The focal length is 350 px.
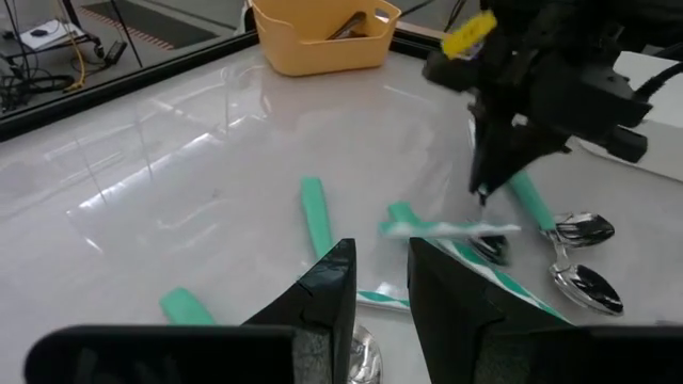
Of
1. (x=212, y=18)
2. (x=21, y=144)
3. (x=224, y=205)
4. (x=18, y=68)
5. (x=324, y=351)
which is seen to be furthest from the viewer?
(x=212, y=18)

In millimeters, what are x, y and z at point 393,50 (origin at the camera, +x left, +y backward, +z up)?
(-87, -614, 257)

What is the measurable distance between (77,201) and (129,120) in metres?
0.138

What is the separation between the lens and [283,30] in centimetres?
44.7

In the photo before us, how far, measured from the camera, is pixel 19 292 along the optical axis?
22.9 centimetres

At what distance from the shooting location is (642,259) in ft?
0.942

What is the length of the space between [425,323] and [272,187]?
0.259 m

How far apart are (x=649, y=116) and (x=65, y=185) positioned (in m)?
0.577

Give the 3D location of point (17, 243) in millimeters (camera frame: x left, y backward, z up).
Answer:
(247, -258, -37)

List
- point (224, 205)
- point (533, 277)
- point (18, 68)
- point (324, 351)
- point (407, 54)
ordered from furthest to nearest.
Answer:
point (18, 68), point (407, 54), point (224, 205), point (533, 277), point (324, 351)

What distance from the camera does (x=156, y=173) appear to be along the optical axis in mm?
329

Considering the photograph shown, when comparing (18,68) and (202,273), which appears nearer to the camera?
(202,273)

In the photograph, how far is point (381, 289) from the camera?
0.821ft

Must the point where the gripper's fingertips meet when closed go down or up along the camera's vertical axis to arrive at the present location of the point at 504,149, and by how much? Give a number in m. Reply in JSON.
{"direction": "up", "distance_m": 0.055}

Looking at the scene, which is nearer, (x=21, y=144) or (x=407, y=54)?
(x=21, y=144)

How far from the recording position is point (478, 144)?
0.289m

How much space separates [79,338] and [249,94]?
46.0 cm

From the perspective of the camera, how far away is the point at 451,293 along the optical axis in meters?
0.069

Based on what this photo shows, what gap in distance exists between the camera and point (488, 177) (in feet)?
0.966

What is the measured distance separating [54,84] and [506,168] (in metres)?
2.722

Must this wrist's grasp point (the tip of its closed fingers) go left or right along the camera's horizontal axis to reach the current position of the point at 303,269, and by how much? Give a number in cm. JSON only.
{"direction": "left", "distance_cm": 4.1}

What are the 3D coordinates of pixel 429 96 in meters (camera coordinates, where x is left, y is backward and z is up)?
(-0.121, -0.489, 0.139)

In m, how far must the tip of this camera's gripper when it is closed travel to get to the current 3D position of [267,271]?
0.165

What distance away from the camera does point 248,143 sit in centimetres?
37.6

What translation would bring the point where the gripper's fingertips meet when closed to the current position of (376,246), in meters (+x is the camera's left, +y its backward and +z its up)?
(-0.016, -0.171, -0.023)

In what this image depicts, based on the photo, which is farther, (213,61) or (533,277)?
(213,61)

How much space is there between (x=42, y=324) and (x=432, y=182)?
0.321 metres
